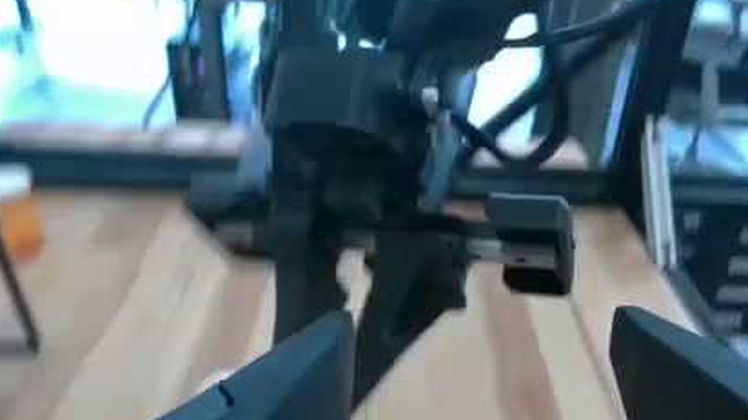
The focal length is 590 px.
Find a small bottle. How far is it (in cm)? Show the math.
Position in the image: (6, 179)
Opposite edges: (3, 165), (27, 261)
Size in pixels = sqrt((27 - 3)^2 + (261 - 165)^2) = 99 px
True size: about 8.3 cm
Distance = focal length * true size / size in pixels = 590 * 8.3 / 99 = 49.5 cm
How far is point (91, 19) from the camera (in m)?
3.802
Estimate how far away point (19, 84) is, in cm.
301.0
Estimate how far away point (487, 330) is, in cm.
47.3
